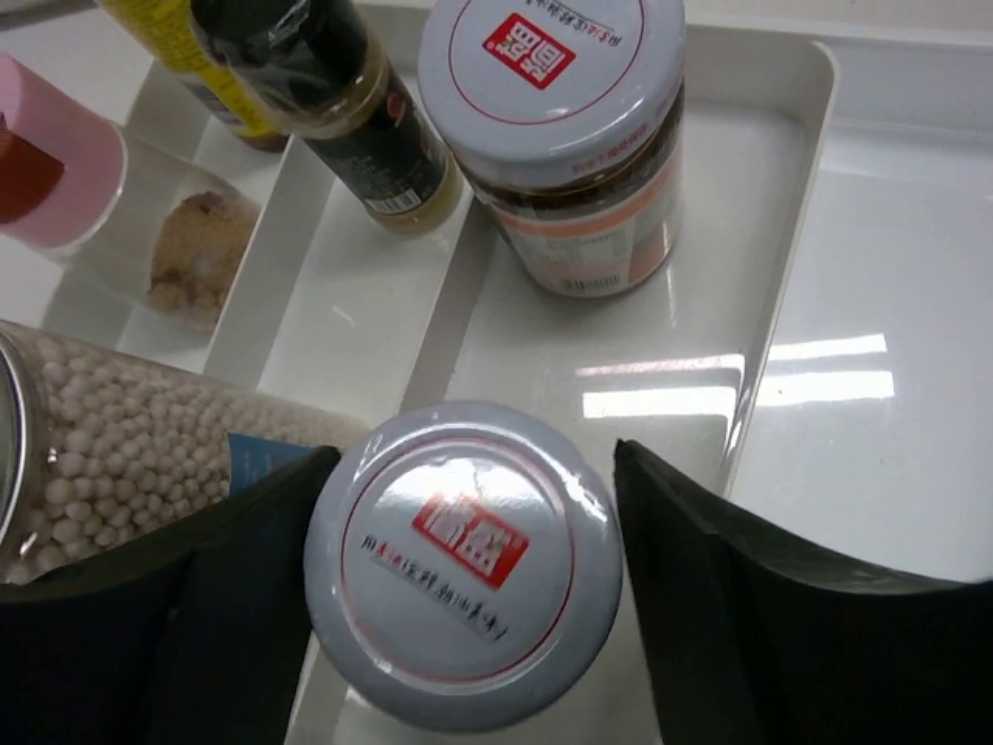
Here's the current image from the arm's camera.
How far does the arm still need to advance before the fingertips are even with the white-lidded jar at <553, 100>?
2.0 inches

How far does the arm still need to advance before the fingertips are even with the yellow bottle at <157, 22>?
5.3 inches

The yellow bottle at <157, 22> is to the right of the end effector, true? Reply YES or NO.
NO

Figure out whether the white-lidded jar at <553, 100> lies left or right of the hand.
right

